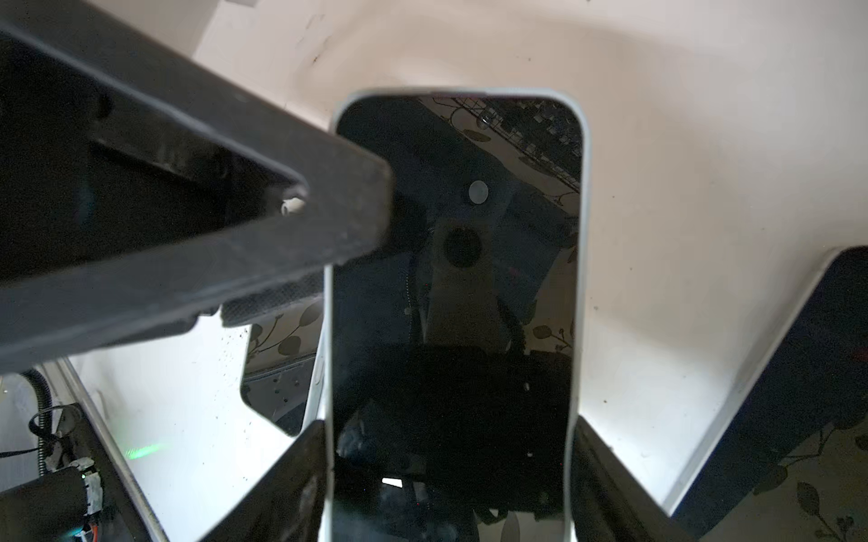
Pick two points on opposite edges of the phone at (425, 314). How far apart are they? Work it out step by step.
Actual size ~ 7.5 cm
Opposite edges: (326, 309), (581, 322)
Size in the image = sqrt((581 - 326)**2 + (322 - 309)**2) = 255 px
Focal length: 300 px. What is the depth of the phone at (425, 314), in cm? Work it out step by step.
Depth = focal length * actual size / size in the image = 300 * 7.5 / 255 = 8.8 cm
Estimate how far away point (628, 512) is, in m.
0.06
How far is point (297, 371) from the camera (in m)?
0.22
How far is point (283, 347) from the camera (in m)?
0.23
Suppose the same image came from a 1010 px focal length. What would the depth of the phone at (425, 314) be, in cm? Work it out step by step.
Depth = focal length * actual size / size in the image = 1010 * 7.5 / 255 = 29.7 cm
